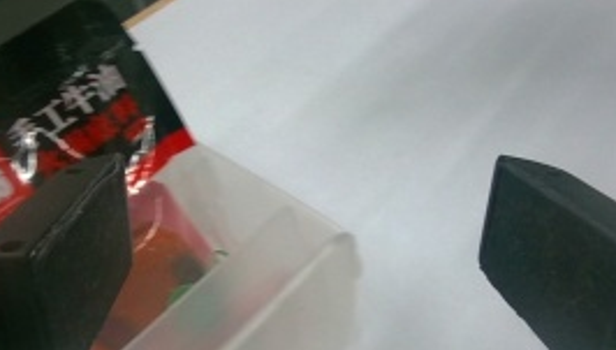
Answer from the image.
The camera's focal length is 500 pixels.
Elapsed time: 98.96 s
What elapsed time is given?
The elapsed time is 98.96 s.

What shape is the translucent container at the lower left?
It is box-shaped, with straight sides and a corner.

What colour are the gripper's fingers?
Black or dark grey

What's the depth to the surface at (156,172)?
19.6 centimetres

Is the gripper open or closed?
The gripper is open.

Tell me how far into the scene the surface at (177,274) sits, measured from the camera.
19.3 centimetres

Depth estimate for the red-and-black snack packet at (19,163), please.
16.8 centimetres

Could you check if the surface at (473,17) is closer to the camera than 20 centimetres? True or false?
false

